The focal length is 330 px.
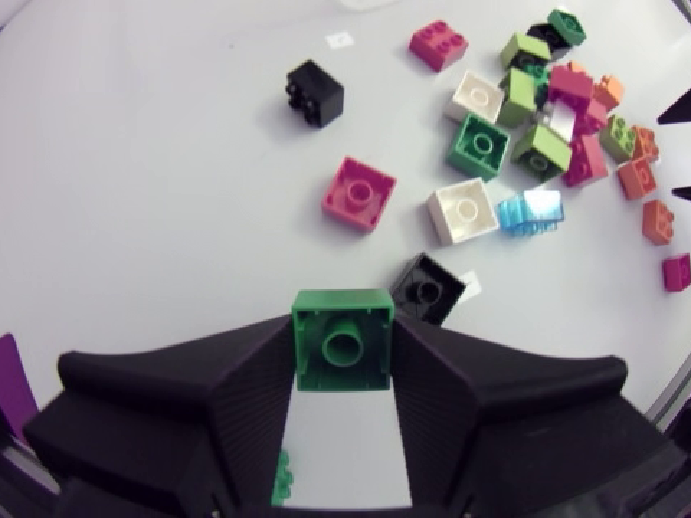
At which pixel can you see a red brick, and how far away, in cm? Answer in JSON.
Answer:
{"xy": [359, 193], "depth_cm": 18.0}

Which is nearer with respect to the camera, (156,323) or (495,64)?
(156,323)

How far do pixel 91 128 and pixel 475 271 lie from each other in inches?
12.27

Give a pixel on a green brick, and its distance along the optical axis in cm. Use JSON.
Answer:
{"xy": [343, 331], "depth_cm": 9.7}

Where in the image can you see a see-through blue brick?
(530,212)

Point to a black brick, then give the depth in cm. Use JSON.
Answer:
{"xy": [431, 288], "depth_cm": 17.2}

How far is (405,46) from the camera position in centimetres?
20.7

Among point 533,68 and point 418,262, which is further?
point 533,68

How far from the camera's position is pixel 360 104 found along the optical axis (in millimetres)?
201

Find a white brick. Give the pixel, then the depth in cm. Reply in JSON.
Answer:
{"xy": [462, 212], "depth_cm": 18.2}

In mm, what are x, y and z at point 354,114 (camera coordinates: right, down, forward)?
(6, -95, 200)

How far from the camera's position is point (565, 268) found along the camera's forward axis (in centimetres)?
19.7

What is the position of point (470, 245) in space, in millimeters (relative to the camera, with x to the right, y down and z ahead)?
(79, -8, 196)

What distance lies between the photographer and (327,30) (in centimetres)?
20.6

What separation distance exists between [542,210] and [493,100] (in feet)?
0.270

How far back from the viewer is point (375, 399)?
0.185 meters

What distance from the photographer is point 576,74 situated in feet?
0.498

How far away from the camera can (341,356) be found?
0.101 m

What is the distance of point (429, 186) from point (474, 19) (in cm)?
17.6

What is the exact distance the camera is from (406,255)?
0.193 m

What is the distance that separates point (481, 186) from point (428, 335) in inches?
5.11
